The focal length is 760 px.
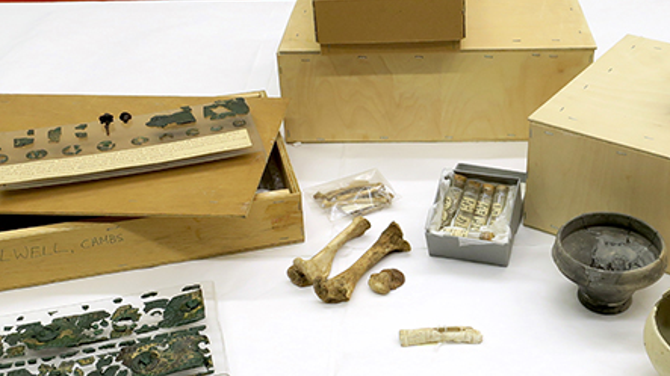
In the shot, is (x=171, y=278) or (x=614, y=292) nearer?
(x=614, y=292)

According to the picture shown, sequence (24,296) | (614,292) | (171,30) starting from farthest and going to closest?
(171,30), (24,296), (614,292)

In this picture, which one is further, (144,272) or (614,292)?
(144,272)

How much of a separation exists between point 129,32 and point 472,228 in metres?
1.18

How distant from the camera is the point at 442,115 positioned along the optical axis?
4.61 feet

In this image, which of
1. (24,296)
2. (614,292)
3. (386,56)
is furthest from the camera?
(386,56)

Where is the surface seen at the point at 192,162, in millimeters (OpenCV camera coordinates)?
(-207, -39, 1147)

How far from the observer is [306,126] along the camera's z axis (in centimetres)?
144

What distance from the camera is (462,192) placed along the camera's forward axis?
1.18 meters

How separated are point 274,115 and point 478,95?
15.1 inches

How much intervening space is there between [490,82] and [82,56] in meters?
0.99

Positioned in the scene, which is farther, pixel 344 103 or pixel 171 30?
pixel 171 30

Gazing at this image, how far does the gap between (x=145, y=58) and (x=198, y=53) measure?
119mm

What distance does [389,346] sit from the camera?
38.5 inches

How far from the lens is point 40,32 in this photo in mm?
1963

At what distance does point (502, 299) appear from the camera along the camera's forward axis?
103cm

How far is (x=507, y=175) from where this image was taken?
1.18m

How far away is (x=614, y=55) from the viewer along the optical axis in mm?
1256

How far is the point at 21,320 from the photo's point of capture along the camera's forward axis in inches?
40.9

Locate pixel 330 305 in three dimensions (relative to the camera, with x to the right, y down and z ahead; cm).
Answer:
(0, 16, 105)

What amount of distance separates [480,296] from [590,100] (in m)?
0.35

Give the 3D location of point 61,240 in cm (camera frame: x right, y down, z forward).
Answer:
(-37, 7, 110)

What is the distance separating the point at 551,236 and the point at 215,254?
510mm
